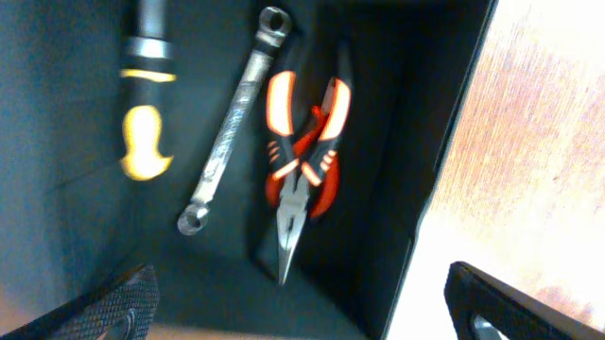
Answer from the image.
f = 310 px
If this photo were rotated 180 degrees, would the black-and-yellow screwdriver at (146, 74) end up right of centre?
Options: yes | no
yes
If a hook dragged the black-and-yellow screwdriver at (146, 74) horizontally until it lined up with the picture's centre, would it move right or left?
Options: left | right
right
